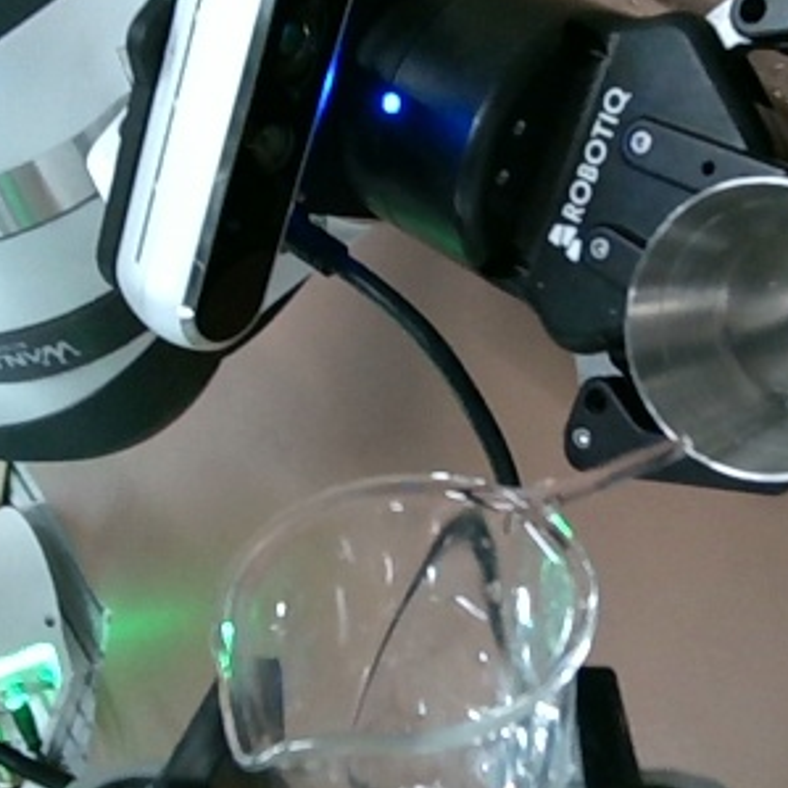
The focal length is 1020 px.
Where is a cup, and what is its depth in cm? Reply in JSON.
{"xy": [407, 628], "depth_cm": 16.0}
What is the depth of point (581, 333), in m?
0.248
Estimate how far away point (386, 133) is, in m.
0.254
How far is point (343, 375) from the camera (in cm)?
48.7
